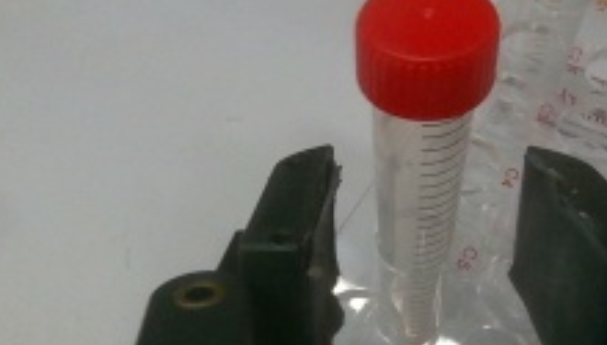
**Quick one: depth of the spot at column 578, row 12?**
About 16.4 centimetres

**Tell me how far into the scene the spot at column 84, row 97 sits, measured from the camera.**
About 26.7 centimetres

**Does the camera see the spot at column 31, row 142 from a shorter distance than the spot at column 208, row 343?**
No

**Farther one, the spot at column 78, row 161 or the spot at column 51, row 296?**
The spot at column 78, row 161

**Taking 11 centimetres as the threshold, is the spot at column 271, row 258 beyond it from the camera?**
No

**Report the point-to-point distance between the spot at column 271, row 258 and the spot at column 51, row 296.**
About 15.9 centimetres

**What distance is there between the spot at column 31, row 142 and the spot at column 578, row 12?**
About 21.0 centimetres

